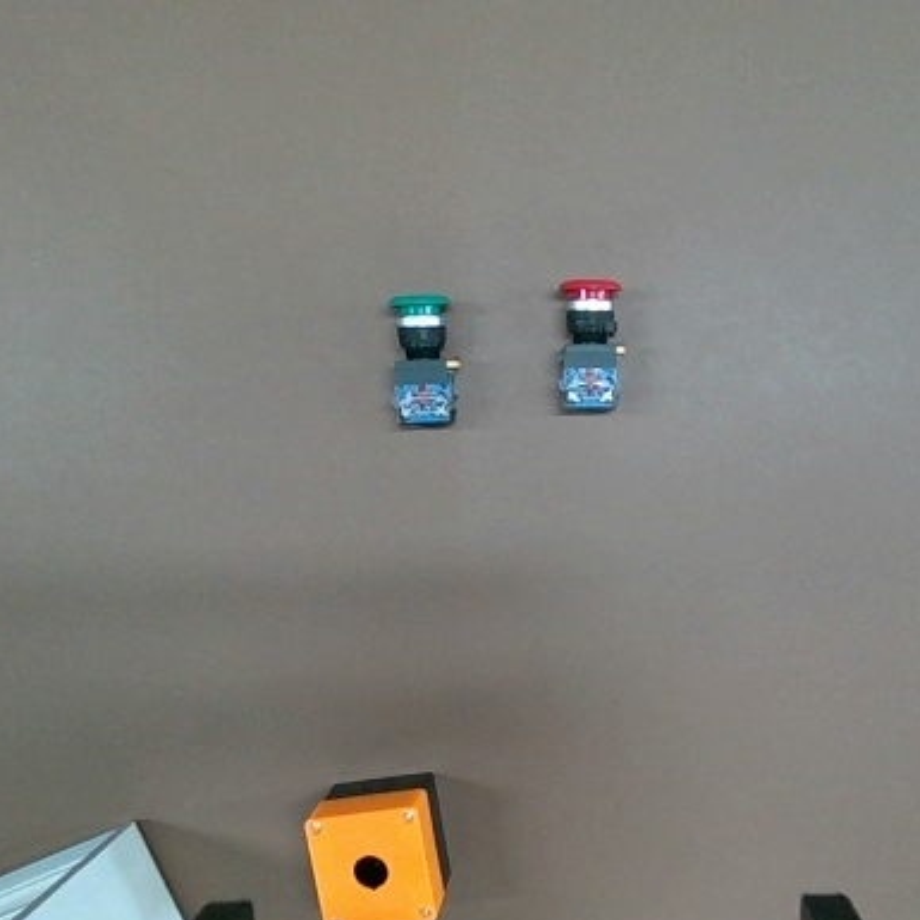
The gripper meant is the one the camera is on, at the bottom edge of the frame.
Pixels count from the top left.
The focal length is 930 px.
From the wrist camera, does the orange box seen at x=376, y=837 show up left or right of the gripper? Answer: Left.
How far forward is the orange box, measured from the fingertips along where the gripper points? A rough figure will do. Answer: Roughly 40 centimetres.
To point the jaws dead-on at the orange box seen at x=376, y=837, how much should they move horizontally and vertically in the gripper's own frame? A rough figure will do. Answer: 12 centimetres to the left and 15 centimetres down.
